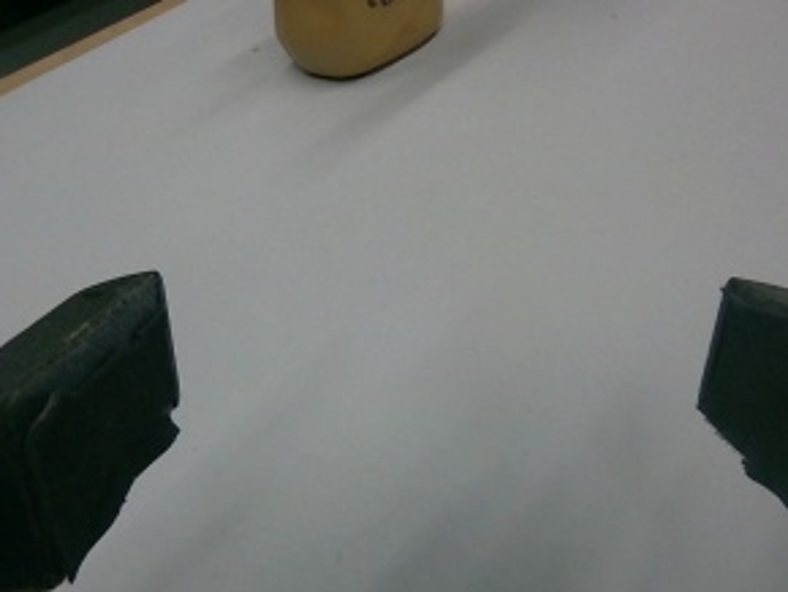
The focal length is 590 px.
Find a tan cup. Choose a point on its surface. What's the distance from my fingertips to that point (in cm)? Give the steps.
Where the fingertips would meet: pixel (449, 336), depth ≈ 11.2 cm
Tan cup: pixel (346, 36), depth ≈ 26.4 cm
Ahead = object depth − fingertip depth = 26.4 − 11.2 = 15.2 cm
Right of the fingertips ≈ -3.3 cm
Down from the fingertips ≈ -13.2 cm
Total distance = √(ahead² + right² + down²) = √(15.2² + (-3.3)² + (-13.2)²) = 20.4 cm
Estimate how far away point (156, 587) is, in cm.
13.2
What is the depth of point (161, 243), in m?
0.222
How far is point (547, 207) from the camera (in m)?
0.197
